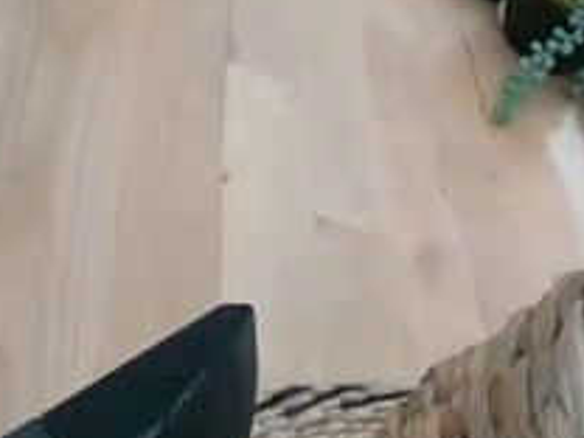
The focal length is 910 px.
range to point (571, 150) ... 0.60 metres
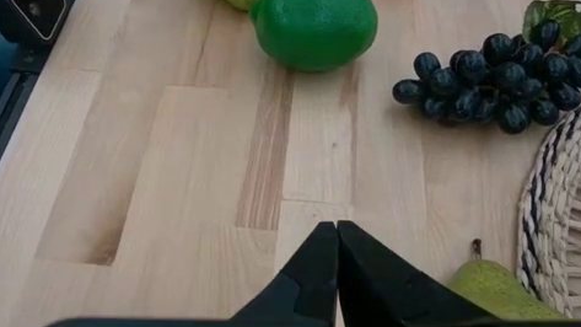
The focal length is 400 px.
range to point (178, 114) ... 0.28 metres
